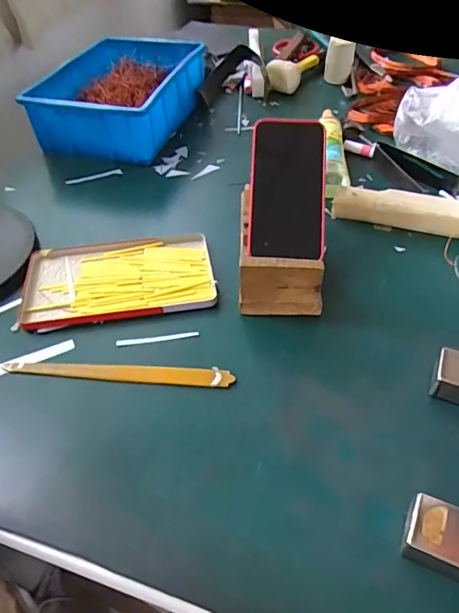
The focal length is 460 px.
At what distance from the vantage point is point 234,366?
42.7cm

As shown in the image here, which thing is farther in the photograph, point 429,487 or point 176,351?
point 176,351

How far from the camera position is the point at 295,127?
500 mm

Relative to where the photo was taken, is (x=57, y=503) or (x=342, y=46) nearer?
(x=57, y=503)

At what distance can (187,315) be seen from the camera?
0.473 meters

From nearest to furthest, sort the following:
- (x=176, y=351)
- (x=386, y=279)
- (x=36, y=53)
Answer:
(x=176, y=351), (x=386, y=279), (x=36, y=53)

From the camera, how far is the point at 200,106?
80.0 cm

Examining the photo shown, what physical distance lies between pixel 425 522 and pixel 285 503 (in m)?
0.095

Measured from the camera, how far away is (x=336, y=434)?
374mm

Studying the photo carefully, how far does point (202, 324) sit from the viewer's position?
0.464m

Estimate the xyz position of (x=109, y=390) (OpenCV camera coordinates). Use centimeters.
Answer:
(-10.5, 7.3, 40.0)

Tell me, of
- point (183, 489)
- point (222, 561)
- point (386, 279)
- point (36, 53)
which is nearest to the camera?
point (222, 561)

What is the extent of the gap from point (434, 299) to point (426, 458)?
191 mm

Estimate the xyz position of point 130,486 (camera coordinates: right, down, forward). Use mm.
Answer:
(-76, 138, 351)

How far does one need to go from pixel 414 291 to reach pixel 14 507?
0.423 metres

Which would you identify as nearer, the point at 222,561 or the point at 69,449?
the point at 222,561

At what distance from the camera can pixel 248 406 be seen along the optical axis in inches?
15.68

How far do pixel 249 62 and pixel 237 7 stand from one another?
3.064ft

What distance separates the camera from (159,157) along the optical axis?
685mm

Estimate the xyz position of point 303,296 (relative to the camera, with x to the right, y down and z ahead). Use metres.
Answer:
(0.072, -0.010, 0.449)

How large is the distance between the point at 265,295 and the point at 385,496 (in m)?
0.204

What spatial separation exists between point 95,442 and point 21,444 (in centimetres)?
6.1

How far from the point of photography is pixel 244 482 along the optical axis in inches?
13.82
